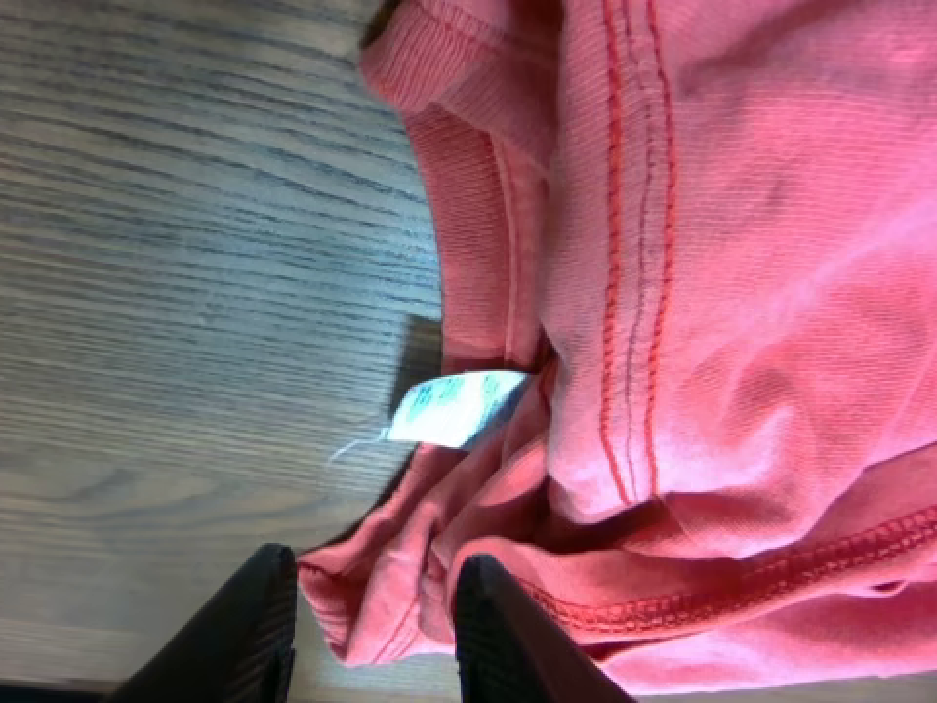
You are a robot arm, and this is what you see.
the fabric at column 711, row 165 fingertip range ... 78 mm
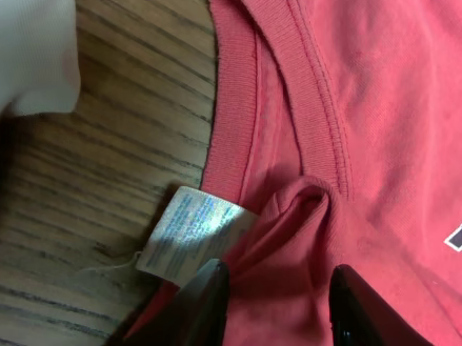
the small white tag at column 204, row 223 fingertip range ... 35 mm
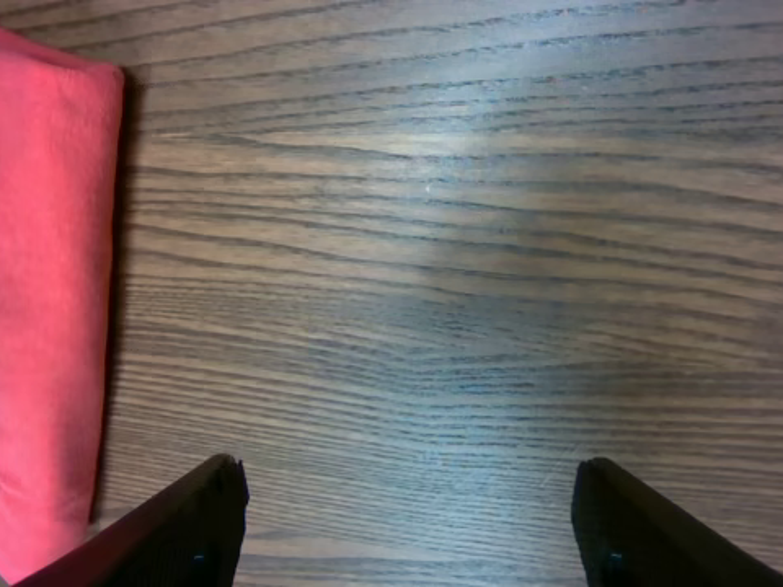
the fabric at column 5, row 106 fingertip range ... 176 mm
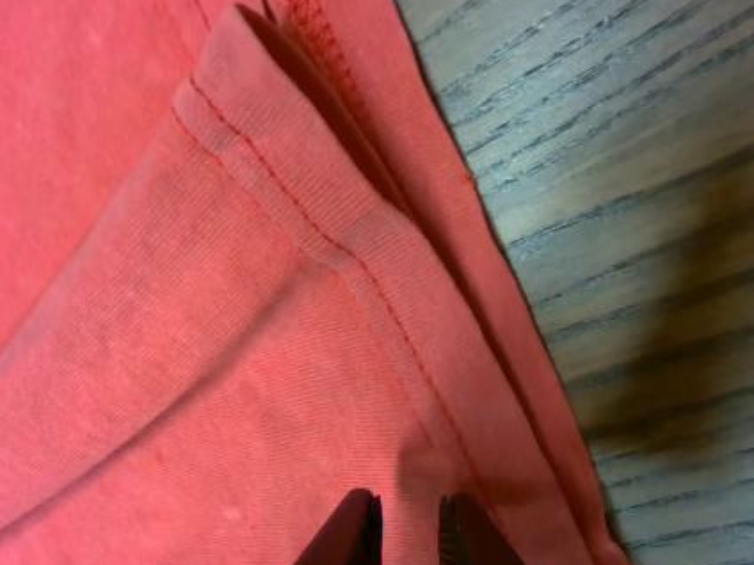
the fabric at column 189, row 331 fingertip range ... 56 mm
